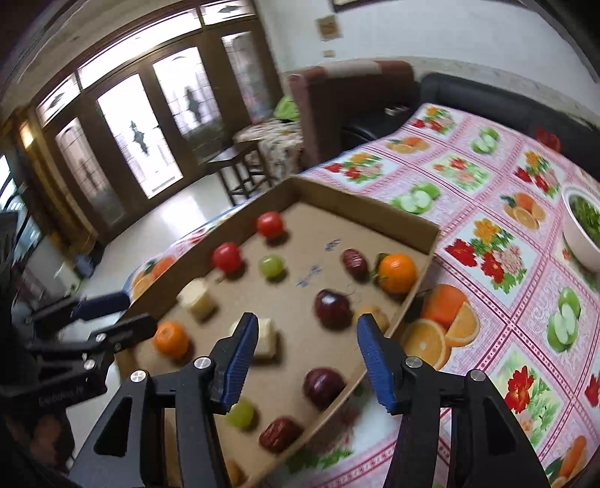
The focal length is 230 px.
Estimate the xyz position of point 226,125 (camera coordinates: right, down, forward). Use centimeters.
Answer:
(-105.8, -176.0, 256.5)

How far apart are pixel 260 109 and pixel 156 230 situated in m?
2.110

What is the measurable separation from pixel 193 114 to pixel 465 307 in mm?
3163

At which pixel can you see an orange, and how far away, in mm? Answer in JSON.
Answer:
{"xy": [171, 338], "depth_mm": 169}

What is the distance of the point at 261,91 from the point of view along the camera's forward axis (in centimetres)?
252.8

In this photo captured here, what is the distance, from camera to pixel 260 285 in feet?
0.741

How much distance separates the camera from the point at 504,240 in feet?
0.640

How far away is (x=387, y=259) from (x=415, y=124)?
0.395 m

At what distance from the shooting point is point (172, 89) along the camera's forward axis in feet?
6.058

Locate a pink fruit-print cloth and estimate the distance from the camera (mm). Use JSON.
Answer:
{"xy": [499, 240], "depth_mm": 198}

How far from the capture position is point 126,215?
2.364 m

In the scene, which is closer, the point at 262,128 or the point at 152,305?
the point at 152,305

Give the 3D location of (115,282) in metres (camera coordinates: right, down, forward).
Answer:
(-1.852, 0.231, 1.673)

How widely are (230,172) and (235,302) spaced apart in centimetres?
253.1

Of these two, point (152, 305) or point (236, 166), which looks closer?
point (152, 305)

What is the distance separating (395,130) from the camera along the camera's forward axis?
1.089 metres

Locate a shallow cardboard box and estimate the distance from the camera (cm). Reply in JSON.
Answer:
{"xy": [360, 203], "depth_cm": 24.0}

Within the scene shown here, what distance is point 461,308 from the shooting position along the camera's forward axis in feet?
0.554

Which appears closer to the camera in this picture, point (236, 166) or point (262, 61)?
point (236, 166)

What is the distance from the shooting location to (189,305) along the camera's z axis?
0.635 feet
